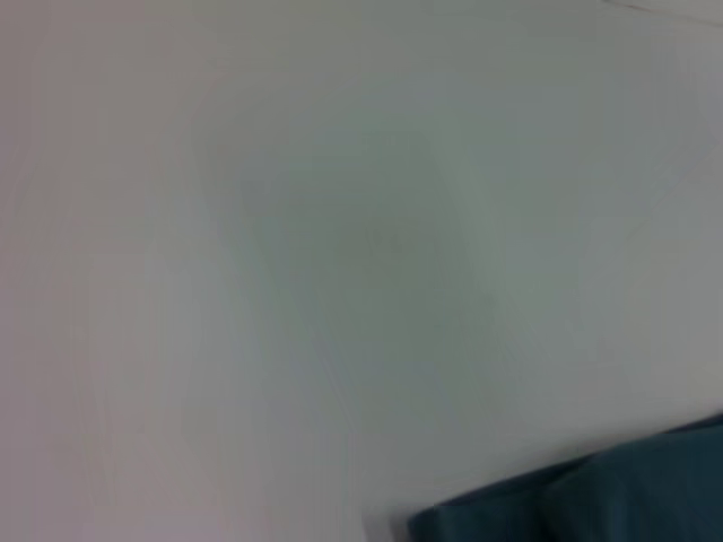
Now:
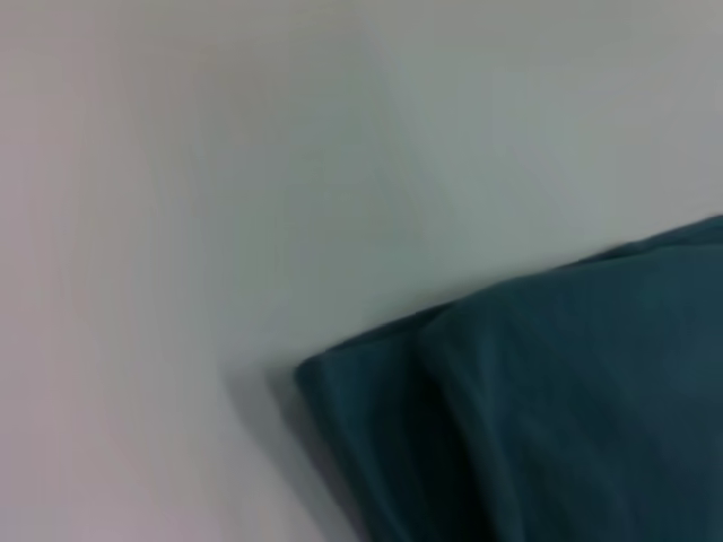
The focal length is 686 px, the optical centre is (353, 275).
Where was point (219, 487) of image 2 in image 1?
out of view
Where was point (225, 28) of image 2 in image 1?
[354, 189]
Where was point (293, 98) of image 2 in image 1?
[413, 252]
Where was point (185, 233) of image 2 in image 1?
[316, 379]
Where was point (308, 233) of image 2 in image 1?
[429, 383]
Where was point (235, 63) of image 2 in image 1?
[363, 220]
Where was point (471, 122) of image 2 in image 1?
[582, 276]
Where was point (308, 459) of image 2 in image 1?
out of view
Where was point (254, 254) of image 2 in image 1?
[378, 403]
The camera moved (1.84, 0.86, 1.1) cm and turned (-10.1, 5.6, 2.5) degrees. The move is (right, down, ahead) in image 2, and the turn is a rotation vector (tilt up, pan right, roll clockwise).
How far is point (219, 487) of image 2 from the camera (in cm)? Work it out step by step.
Same point in image 1: out of view, so can't triangulate
Estimated depth: about 18.4 cm
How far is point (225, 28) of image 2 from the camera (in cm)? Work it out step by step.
Same point in image 1: (354, 189)
Lens distortion: small
With the camera's turn undone = (354, 189) rotated by (10.1, -5.6, -2.5) degrees = (279, 63)
Shift in x = 279 - 225 = 54 px
Pixels from centre = 279 - 353 = -74 px
Depth = (focal length * move right - pixels from centre * move ahead) / shift = (686 * 1.84 - (-74) * 1.1) / 54 = (1262.24 - (-81.4)) / 54 = 1343.64 / 54 = 24.9 cm
